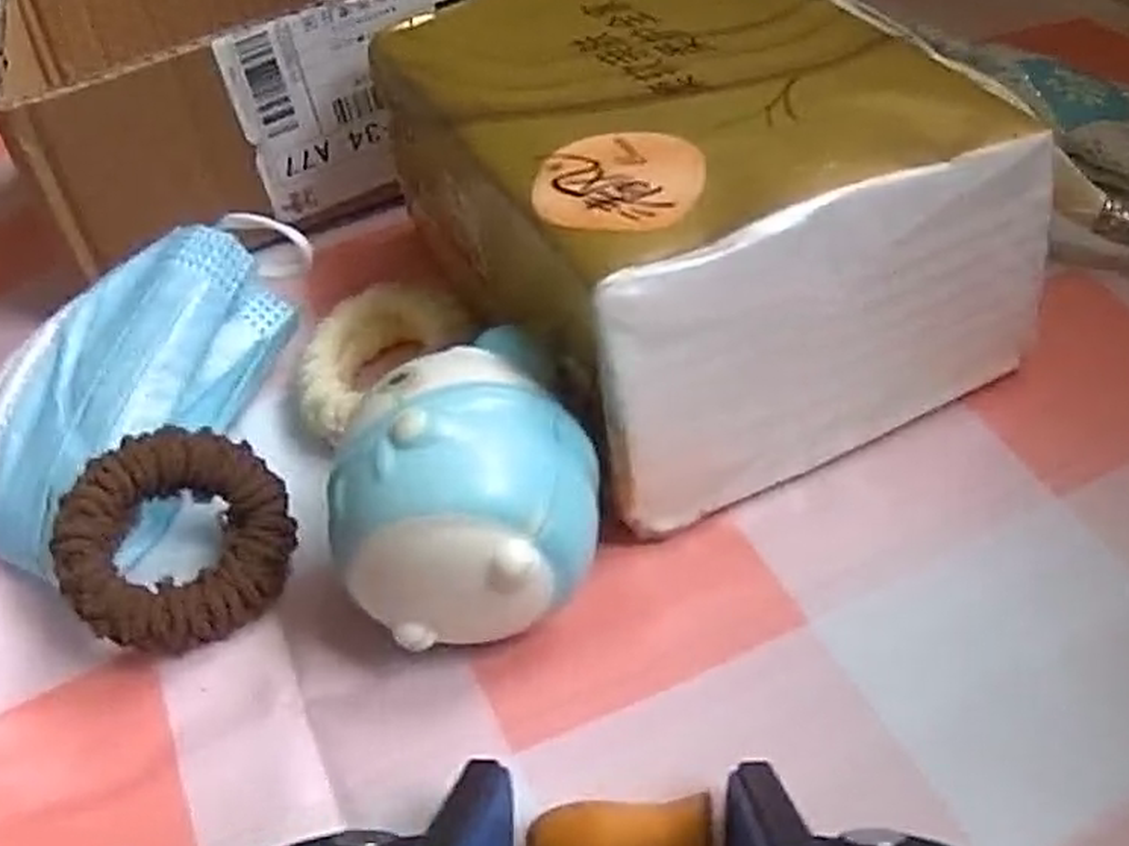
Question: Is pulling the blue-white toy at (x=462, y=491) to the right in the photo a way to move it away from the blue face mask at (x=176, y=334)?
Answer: Yes

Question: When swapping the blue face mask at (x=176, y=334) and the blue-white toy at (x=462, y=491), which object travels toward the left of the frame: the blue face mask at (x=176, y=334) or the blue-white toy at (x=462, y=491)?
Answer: The blue-white toy

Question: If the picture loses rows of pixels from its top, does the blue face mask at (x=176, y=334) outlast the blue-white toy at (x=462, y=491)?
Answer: No

